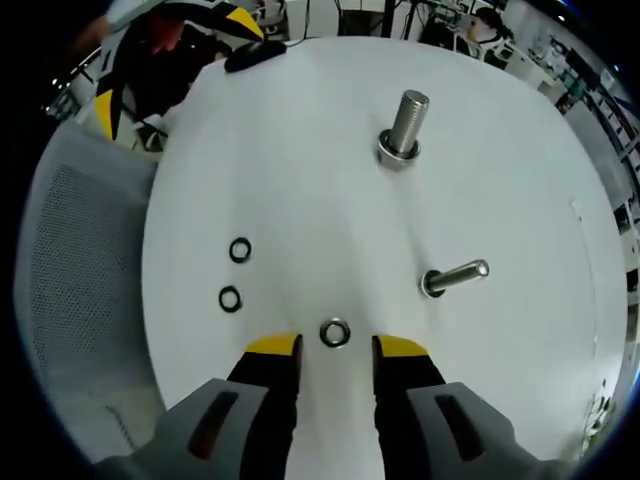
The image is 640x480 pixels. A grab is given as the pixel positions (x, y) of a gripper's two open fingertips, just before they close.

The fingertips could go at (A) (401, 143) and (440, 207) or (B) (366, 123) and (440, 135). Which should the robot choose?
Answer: B

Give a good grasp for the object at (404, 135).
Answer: [[391, 107], [423, 152]]

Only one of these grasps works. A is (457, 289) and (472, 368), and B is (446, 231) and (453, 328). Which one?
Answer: B

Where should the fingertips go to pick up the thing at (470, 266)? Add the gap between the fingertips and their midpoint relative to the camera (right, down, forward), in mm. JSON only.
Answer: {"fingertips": [[434, 239], [466, 318]], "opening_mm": 51, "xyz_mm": [71, 20, 104]}

